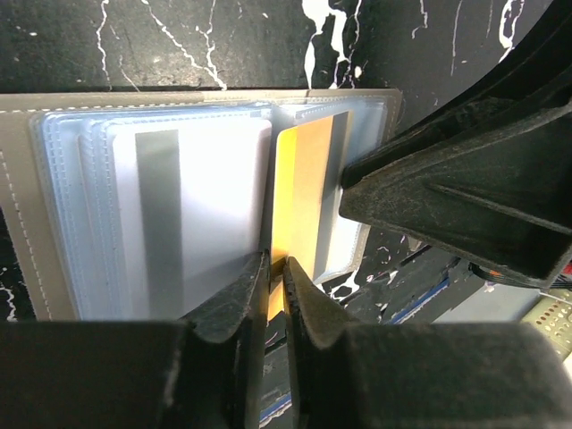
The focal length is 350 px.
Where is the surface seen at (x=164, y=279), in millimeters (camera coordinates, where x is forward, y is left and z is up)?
(123, 41, -22)

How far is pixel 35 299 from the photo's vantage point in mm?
115

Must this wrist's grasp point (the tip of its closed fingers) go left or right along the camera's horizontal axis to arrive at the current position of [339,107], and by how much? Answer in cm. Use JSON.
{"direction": "right", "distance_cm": 2.7}

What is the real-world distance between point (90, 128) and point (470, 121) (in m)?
0.137

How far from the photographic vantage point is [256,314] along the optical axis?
3.46 inches

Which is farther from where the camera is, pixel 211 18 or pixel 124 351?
pixel 211 18

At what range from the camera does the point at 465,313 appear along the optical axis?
419 mm

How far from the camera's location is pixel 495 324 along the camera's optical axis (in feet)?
0.113

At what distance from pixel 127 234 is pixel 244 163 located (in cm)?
4.6

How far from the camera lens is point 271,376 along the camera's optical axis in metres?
0.234

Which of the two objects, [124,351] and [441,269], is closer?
[124,351]

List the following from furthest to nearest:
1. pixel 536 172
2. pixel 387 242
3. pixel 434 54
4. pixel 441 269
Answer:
pixel 441 269, pixel 387 242, pixel 434 54, pixel 536 172

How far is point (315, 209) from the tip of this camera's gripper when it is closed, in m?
0.030

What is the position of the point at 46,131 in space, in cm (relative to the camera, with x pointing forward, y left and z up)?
(9.2, 6.2, 2.3)

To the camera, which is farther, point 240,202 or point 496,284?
point 496,284

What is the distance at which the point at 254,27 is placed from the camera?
114 millimetres

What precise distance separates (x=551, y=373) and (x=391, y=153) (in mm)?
132

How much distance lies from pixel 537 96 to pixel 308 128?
7.6cm

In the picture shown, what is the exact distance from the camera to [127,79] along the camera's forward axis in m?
0.100

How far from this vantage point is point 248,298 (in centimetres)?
9.4

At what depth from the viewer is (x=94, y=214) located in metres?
0.104

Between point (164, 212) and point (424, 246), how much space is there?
214 millimetres

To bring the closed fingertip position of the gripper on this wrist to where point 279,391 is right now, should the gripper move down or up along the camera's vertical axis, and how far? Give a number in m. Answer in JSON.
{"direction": "down", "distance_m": 0.107}

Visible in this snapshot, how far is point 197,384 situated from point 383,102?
15.5 cm

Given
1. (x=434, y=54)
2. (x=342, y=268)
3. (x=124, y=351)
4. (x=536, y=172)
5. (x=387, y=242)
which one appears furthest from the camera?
(x=387, y=242)

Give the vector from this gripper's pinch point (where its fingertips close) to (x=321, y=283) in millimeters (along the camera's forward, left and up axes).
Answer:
(61, -27, -21)

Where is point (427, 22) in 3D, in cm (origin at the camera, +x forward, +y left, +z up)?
(15.8, -6.7, 8.8)
